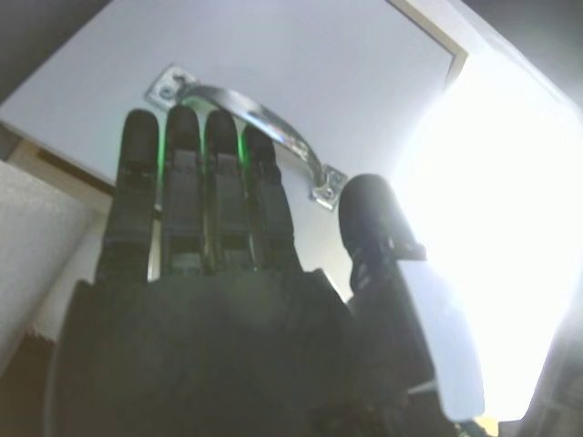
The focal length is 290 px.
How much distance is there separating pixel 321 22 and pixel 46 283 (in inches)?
15.49

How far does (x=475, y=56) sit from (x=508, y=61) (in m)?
0.07

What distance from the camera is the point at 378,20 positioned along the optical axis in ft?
0.84

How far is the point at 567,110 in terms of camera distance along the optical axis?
0.50 meters

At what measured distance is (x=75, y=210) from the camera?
29.5 cm

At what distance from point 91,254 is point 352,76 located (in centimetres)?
36.2

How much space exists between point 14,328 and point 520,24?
2.855 feet

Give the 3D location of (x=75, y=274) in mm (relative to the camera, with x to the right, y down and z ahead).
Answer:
(-270, 49, 348)

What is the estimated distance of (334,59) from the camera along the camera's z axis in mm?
245

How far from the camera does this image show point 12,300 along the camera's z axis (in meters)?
0.27

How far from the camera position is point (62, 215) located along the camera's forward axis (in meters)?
0.28

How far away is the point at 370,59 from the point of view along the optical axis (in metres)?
0.25

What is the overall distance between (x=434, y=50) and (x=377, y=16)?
2.49 inches

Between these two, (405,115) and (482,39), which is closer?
(405,115)

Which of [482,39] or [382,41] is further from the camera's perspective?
[482,39]

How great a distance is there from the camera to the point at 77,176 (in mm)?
189

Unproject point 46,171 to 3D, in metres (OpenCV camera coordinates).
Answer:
(-0.164, -0.042, 0.184)

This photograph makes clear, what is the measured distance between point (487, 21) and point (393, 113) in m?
0.42

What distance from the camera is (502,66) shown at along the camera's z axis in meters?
0.47

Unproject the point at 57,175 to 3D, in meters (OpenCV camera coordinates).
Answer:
(-0.157, -0.040, 0.186)
